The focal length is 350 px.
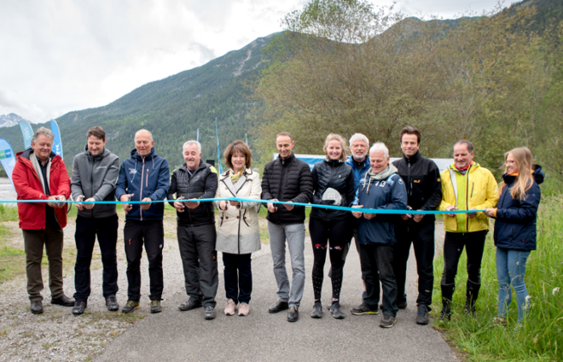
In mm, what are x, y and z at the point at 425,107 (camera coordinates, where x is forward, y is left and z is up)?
(16562, -6774, 3478)

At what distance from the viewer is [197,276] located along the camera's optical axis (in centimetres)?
443

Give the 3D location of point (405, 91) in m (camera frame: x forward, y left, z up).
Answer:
(16.55, -5.84, 4.20)

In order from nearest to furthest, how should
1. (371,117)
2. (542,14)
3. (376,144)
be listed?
(376,144)
(371,117)
(542,14)

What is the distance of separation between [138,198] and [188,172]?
663 mm

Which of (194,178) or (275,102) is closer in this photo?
(194,178)

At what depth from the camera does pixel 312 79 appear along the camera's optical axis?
1752cm

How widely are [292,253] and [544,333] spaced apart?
97.3 inches

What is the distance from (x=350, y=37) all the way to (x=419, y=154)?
1616cm

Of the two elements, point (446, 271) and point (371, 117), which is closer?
point (446, 271)

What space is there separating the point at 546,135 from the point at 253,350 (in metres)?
27.3

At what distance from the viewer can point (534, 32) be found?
81.0ft

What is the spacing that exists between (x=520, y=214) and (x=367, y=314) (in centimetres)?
194

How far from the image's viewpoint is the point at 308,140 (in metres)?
17.8

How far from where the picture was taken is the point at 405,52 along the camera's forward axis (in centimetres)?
1742

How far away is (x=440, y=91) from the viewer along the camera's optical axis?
17.5 metres

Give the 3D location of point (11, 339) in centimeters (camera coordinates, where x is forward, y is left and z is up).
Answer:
(336, 258, -151)

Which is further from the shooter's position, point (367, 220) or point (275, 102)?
point (275, 102)

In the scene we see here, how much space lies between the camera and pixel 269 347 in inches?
130

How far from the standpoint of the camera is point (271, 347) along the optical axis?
331 centimetres

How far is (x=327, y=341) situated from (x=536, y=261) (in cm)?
273

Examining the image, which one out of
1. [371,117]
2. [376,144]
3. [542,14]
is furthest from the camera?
[542,14]

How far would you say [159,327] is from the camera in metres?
3.72
